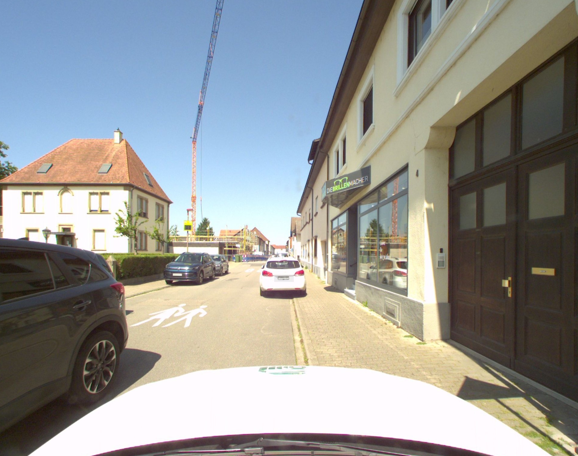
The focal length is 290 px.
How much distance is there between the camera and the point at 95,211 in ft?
88.5

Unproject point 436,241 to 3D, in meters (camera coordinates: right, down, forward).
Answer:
(2.53, 0.25, 5.13)

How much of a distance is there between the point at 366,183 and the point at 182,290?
8.86 m

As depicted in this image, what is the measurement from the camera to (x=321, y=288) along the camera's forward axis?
42.6 feet

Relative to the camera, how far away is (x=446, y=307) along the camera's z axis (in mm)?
4964

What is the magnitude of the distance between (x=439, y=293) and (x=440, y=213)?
1.37 meters

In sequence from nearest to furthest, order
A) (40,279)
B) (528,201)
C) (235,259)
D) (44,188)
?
(40,279)
(528,201)
(44,188)
(235,259)

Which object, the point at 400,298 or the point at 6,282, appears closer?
the point at 6,282

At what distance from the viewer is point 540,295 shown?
330 centimetres

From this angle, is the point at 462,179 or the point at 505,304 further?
the point at 462,179

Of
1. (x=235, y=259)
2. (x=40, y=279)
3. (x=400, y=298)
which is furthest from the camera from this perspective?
(x=235, y=259)

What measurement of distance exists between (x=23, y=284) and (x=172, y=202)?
36961 mm

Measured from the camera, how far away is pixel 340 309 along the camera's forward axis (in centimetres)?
787

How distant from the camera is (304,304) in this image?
29.4ft

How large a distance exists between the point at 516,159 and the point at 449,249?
5.89 feet

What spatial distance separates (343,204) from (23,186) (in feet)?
101

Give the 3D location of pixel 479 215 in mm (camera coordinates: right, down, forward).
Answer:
(3268, -192, 5192)

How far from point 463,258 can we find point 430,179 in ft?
4.68

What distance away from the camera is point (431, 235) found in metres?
5.12

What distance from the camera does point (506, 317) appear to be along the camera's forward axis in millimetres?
3715

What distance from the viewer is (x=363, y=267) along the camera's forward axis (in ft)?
31.2

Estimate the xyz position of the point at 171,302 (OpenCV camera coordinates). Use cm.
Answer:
(-389, 243, 932)

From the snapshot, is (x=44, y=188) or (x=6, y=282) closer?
(x=6, y=282)
